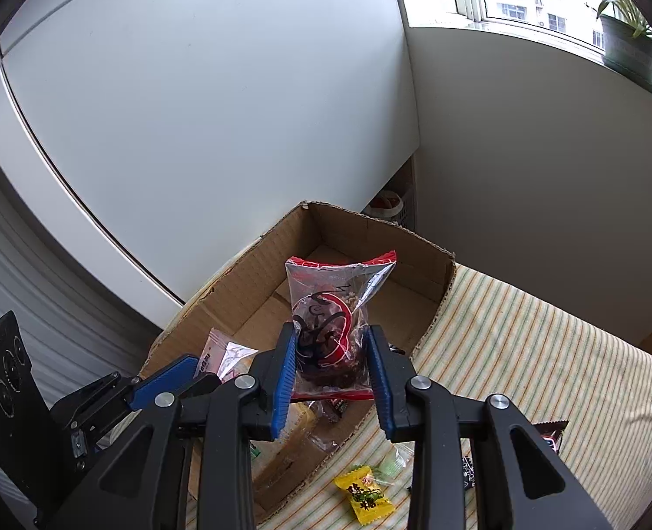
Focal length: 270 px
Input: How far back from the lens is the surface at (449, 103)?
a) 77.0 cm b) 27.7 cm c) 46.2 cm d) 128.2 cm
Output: c)
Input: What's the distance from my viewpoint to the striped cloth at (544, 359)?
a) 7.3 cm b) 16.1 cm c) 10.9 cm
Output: b)
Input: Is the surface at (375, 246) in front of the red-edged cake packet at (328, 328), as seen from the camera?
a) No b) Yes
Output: a)
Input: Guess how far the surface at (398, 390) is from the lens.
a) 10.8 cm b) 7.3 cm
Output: b)
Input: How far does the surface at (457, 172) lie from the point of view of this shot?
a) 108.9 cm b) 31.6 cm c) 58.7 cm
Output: c)
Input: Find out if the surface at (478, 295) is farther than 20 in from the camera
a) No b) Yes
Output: a)
